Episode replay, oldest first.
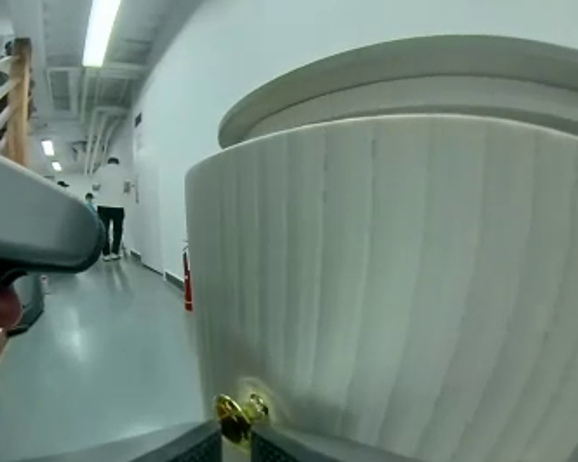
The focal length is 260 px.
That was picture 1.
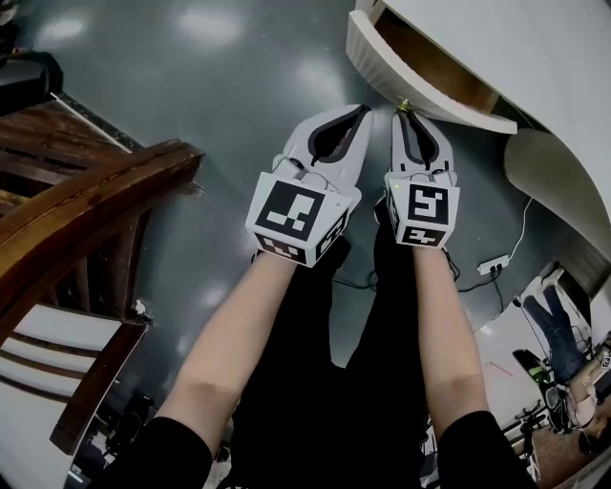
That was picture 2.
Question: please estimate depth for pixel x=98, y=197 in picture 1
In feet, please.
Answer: Estimated at 10.6 ft.

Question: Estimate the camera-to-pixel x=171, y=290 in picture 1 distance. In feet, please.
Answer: Looks like 6.8 ft.

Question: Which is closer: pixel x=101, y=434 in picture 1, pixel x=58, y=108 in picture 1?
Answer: Should be pixel x=101, y=434 in picture 1.

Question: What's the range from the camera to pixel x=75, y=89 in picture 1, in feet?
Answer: 8.4 ft, roughly.

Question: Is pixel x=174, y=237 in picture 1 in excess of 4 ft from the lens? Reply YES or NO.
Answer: YES

